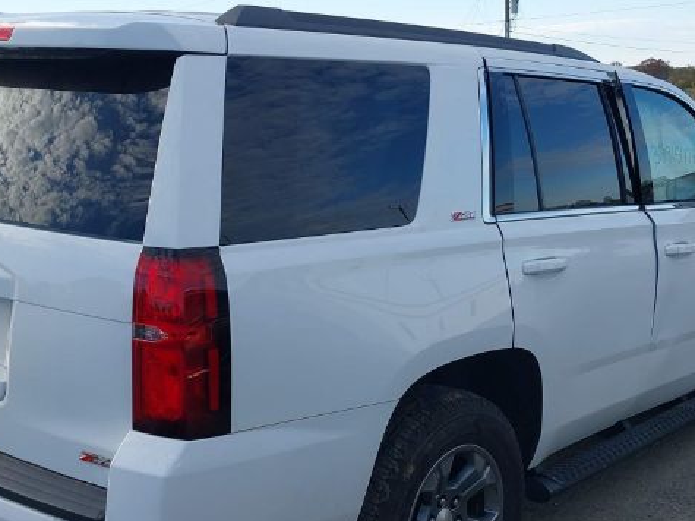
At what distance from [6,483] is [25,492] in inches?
3.5

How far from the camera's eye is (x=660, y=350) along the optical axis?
4.47 metres

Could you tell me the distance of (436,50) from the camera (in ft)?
11.6

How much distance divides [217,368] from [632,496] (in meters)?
2.73

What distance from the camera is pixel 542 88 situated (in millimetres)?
4006

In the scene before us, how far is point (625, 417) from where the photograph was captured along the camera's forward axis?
446cm

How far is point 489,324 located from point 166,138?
4.15ft

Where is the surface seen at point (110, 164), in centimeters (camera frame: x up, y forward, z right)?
(25, 281, -63)

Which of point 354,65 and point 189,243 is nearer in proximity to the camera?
point 189,243

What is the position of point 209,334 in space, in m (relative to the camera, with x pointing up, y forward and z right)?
(-0.19, 2.64, -0.35)

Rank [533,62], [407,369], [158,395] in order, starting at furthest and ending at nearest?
[533,62]
[407,369]
[158,395]

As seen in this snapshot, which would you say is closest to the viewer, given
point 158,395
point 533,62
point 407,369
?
point 158,395

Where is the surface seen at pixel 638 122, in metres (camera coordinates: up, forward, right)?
(0.60, 4.55, 1.27)

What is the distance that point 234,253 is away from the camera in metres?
2.72

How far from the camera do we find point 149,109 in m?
2.78

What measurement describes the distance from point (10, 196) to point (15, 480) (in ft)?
2.62

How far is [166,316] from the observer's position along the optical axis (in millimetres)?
2606

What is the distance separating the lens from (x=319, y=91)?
3080 mm

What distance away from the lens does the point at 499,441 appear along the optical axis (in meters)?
3.50

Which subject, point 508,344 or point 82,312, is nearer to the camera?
point 82,312

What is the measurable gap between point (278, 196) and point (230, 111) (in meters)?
0.26

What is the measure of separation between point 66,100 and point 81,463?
39.3 inches

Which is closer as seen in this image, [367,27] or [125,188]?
[125,188]
